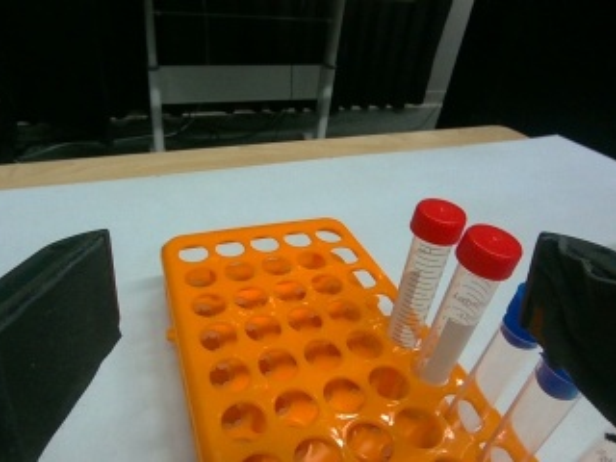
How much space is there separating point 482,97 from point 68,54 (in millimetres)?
1474

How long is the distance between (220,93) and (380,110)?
1225mm

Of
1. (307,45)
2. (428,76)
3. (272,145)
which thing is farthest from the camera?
(428,76)

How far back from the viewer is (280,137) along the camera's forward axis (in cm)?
210.9

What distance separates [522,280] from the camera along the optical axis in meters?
0.349

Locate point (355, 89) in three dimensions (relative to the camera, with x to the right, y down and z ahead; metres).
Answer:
(0.271, -0.829, 2.475)

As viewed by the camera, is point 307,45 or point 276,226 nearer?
point 276,226

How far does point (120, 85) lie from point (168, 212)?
1.891 meters

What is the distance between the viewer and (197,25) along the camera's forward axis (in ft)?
5.886

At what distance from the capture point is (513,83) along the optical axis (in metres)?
1.336

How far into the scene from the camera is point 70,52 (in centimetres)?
144.3

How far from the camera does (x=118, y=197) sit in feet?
1.218

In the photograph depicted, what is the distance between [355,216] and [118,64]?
1.927 meters

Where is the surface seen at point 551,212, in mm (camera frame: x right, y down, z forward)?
(255, -19, 456)

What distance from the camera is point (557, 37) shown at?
1175 millimetres

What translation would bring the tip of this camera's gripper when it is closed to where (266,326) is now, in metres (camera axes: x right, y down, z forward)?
(-0.023, 0.041, 0.098)

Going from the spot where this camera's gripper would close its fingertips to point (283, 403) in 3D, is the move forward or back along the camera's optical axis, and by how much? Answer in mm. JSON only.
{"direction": "forward", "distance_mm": 66}

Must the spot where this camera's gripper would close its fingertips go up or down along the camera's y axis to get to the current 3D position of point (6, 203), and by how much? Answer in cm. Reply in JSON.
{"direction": "up", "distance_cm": 3.2}

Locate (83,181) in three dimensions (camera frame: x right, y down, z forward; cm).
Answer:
(-23.4, -5.1, 41.9)

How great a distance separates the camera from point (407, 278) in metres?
0.194

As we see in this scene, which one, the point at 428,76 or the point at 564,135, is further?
the point at 428,76

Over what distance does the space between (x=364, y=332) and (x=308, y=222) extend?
0.327ft

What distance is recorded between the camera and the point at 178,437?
0.204 meters

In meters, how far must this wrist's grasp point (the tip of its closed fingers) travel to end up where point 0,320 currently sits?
0.074

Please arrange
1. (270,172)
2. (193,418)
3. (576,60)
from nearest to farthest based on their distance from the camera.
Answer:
1. (193,418)
2. (270,172)
3. (576,60)

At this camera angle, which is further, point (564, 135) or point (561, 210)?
point (564, 135)

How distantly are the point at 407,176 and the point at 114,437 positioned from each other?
0.391m
